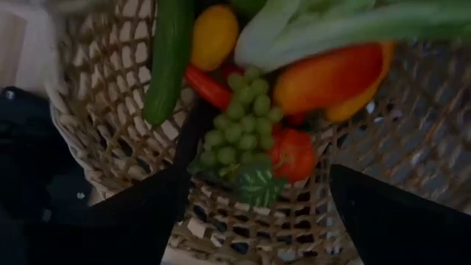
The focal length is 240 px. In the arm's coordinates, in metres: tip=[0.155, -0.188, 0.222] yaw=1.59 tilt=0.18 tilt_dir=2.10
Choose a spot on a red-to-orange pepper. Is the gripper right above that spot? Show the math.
Red-to-orange pepper: at (213, 91)
Spot straight below the gripper: (222, 112)
Gap right in the picture: about -0.009 m
Gap up in the picture: about 0.024 m
Picture right, in the arm's axes = (cos(yaw), sin(yaw)) = (cos(1.59), sin(1.59)) = (-0.019, 1.000)
Picture up, in the arm's axes = (-sin(yaw), cos(yaw)) = (-1.000, -0.019)
Move = gap right * picture right + gap up * picture up = -0.009 * (-0.019, 1.000) + 0.024 * (-1.000, -0.019) = (-0.024, -0.009) m
Goal = tip + move = (0.155, -0.188) + (-0.024, -0.009) = (0.131, -0.197) m
Length of the move = sqrt((-0.024)^2 + (-0.009)^2) = 0.026 m
Lined up (within 0.02 m)? 0.026 >= 0.02, so no
